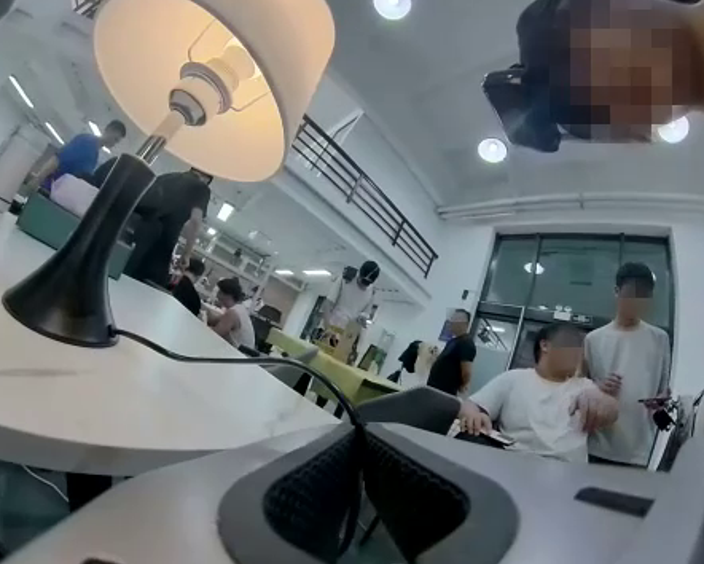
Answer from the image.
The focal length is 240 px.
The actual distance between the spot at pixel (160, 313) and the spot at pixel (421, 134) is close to 230.9in.
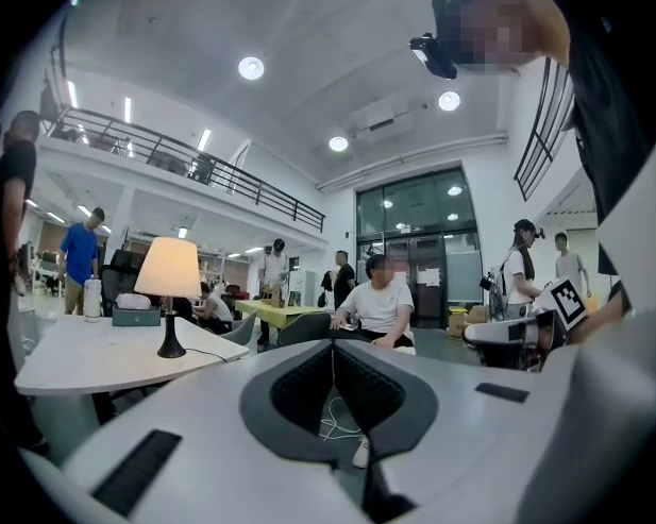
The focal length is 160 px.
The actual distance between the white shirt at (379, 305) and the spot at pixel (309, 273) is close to 175.4in.
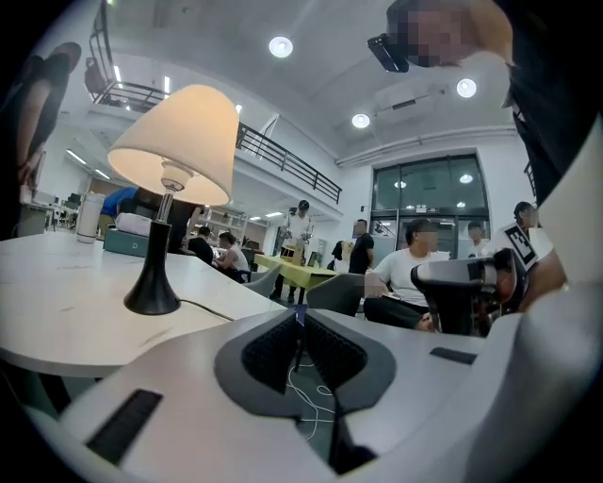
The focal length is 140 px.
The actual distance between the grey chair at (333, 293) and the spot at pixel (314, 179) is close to 173.6in.
